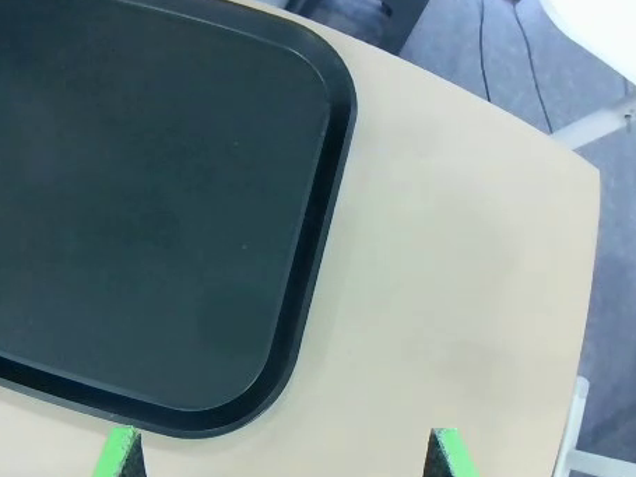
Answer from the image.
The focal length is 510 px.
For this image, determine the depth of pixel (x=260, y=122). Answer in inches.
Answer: about 12.2 inches
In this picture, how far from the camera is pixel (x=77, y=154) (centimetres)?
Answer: about 27.4 centimetres
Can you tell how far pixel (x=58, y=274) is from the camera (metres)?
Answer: about 0.259 metres
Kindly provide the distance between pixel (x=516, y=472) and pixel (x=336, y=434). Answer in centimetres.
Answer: about 14.9 centimetres
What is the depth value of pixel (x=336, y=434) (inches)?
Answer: about 11.5 inches
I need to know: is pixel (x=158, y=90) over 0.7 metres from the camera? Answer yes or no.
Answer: no
